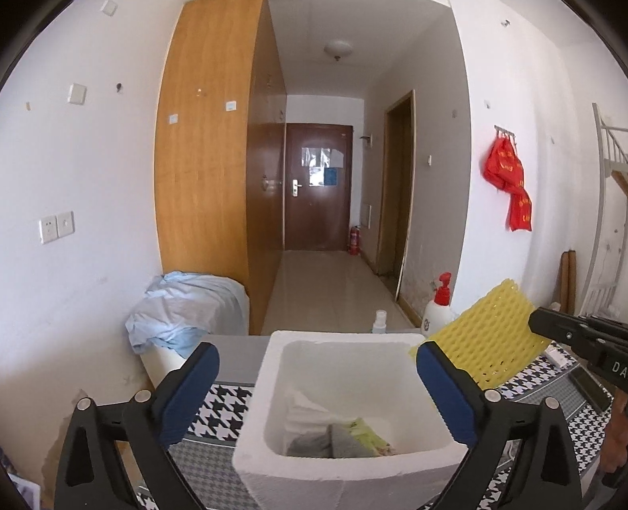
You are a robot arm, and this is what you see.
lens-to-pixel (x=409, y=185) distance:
208.7 cm.
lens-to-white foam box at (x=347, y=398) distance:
27.4 cm.
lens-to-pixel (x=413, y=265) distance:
200.4 cm.
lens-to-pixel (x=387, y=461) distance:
11.3 cm.
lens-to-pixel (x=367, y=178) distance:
333.6 cm.
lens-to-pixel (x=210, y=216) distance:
129.2 cm.
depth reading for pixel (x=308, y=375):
26.4 cm.
